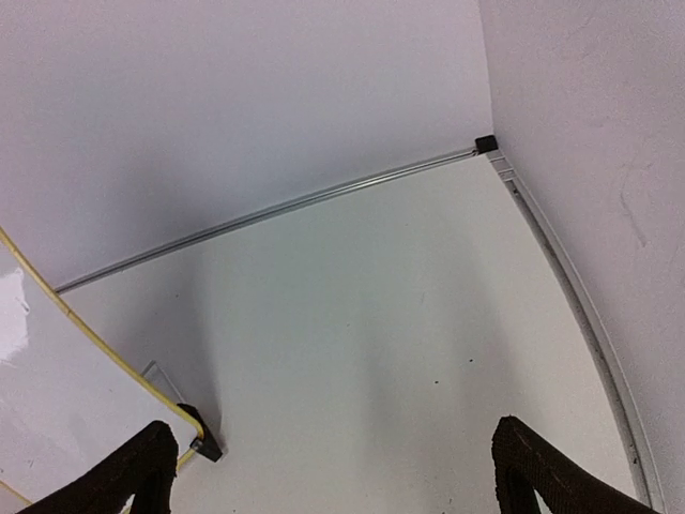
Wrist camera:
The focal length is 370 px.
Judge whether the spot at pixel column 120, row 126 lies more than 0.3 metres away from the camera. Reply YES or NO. YES.
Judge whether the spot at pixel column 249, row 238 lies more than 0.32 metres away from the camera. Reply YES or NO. YES.
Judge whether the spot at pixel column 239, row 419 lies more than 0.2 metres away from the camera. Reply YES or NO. YES.
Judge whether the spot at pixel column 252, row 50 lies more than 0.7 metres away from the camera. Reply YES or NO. NO.
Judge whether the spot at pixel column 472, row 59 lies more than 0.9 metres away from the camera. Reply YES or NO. NO.
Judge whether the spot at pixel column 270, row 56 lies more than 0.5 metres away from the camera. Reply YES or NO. NO.
